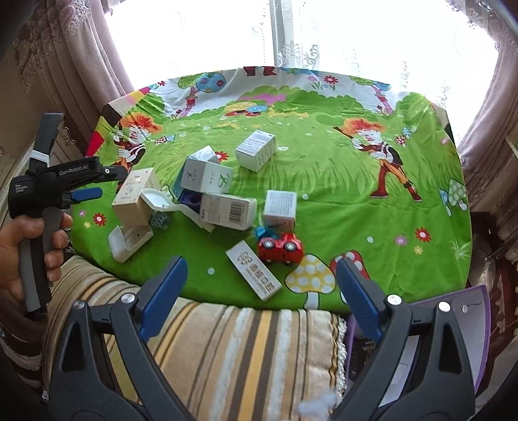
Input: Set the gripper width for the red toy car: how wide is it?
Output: In reality, the red toy car is 3 cm wide.
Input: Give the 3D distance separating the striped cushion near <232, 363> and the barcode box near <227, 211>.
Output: The distance separating the striped cushion near <232, 363> and the barcode box near <227, 211> is roughly 18 cm.
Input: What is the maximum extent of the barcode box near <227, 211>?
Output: In the real world, the longest dimension of the barcode box near <227, 211> is about 8 cm.
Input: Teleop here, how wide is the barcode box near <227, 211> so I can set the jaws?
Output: The estimated width of the barcode box near <227, 211> is 4 cm.
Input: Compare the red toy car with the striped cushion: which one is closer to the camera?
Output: In the depth comparison of the red toy car and the striped cushion, the closer one is the striped cushion.
